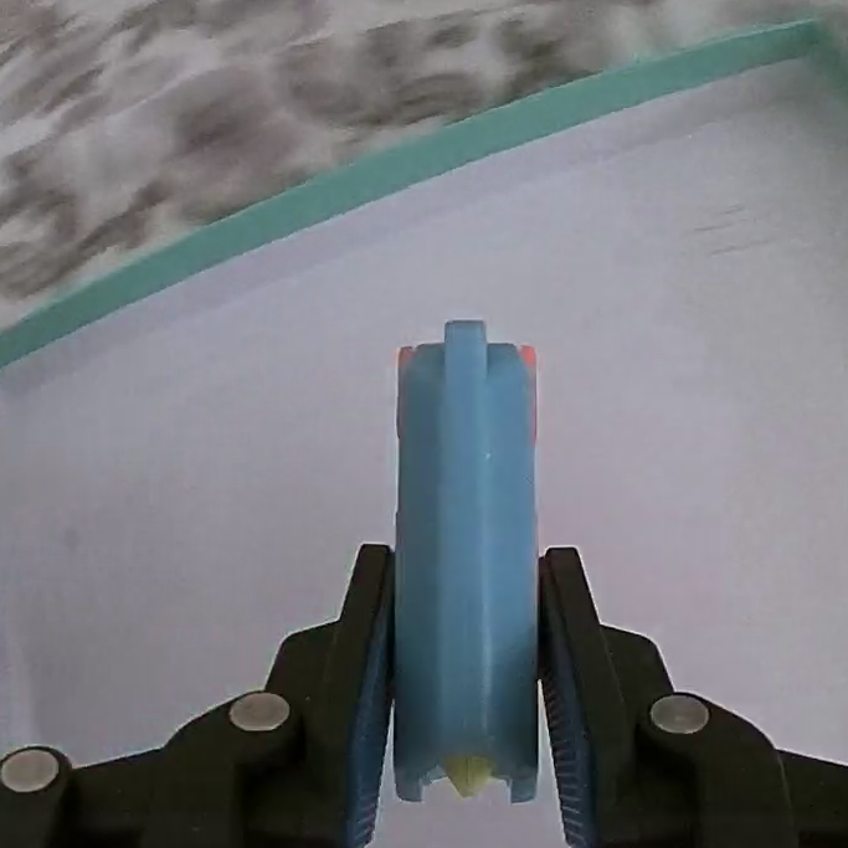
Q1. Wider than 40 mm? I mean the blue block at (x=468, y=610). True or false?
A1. false

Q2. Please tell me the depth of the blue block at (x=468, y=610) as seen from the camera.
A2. about 3.8 in

